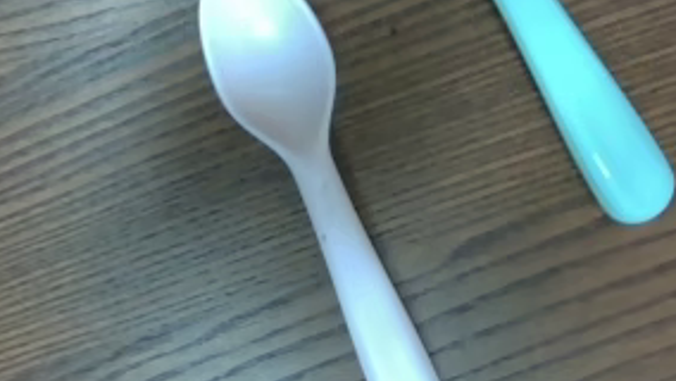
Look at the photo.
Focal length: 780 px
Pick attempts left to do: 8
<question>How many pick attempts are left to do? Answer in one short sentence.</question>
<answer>There are 8 pick attempts left to do.</answer>
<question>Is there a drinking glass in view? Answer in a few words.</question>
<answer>No, there isn't.</answer>
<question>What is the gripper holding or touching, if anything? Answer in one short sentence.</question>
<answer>No gripper is visible in the photo, and nothing is seen being held or touched.</answer>
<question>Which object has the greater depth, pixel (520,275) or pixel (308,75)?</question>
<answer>pixel (520,275)</answer>
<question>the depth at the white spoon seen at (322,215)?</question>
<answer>Somewhere near 22.7 centimetres.</answer>
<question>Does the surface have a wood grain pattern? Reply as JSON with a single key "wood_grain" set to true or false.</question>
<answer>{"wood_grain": true}</answer>
